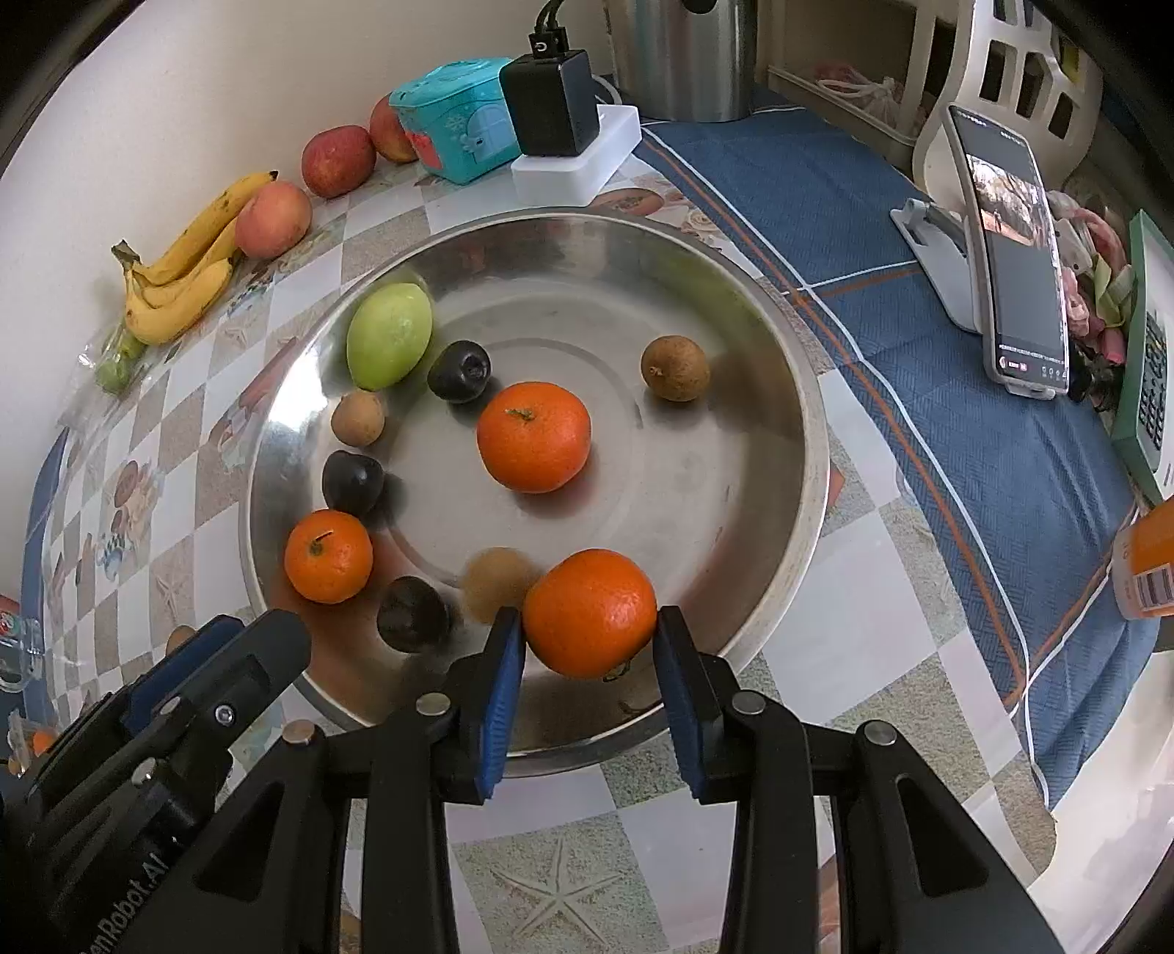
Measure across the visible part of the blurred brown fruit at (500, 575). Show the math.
Real span ≈ 3.0 cm
Opposite edges: (473, 619), (516, 550)
Span in pixels = √((516 - 473)² + (619 - 550)²) = 81 px
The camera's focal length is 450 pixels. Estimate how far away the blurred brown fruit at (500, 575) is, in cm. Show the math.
Depth = focal length × real span / span in pixels = 450 × 3.0 / 81 = 16.7 cm
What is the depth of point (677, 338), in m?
0.156
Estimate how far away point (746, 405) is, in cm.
15.8
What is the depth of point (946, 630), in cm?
12.7
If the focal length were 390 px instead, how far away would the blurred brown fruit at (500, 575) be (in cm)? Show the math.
Depth = focal length × real span / span in pixels = 390 × 3.0 / 81 = 14.4 cm
